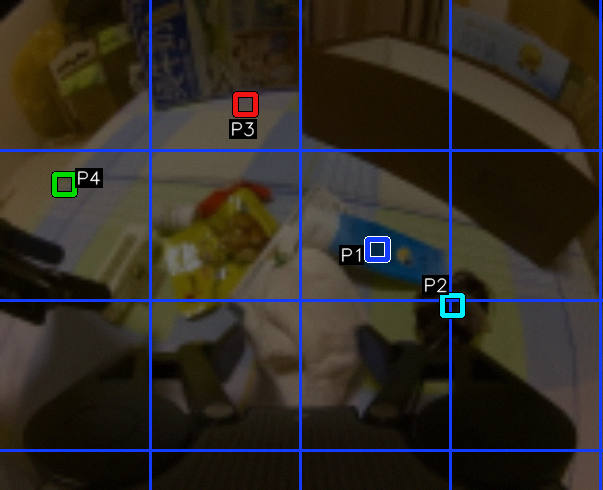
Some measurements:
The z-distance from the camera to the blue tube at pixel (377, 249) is 206mm.
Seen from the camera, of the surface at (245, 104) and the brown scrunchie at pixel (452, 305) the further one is the surface at (245, 104).
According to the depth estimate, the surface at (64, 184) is 312mm from the camera.
